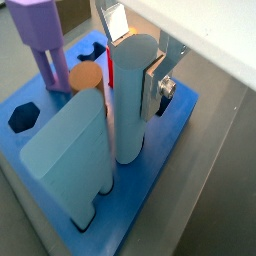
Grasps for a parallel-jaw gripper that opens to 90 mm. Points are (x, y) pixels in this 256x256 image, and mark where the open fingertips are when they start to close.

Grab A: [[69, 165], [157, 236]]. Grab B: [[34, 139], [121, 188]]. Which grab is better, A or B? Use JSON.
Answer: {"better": "B", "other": "finger_hits_object"}

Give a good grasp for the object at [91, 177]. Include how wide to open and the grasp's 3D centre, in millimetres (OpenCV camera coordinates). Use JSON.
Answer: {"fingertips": [[39, 224], [105, 109]], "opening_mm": 78, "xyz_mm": [-34, 15, 115]}

